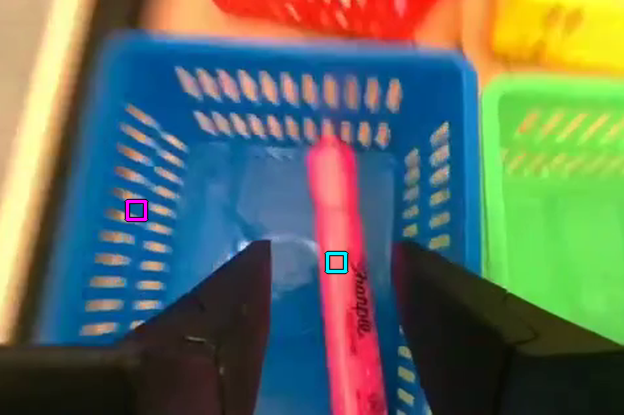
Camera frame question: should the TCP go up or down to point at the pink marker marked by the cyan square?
Down
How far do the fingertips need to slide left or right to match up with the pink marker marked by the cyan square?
0.4 centimetres to the right
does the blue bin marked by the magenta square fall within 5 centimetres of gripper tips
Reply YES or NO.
NO
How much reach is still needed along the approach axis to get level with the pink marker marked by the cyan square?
3.7 centimetres
